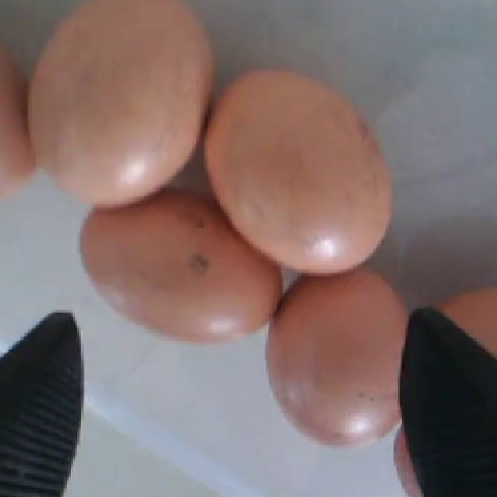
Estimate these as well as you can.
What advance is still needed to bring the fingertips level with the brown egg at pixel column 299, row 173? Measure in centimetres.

3 cm

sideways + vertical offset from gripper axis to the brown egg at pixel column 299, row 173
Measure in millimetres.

13 mm right and 23 mm up

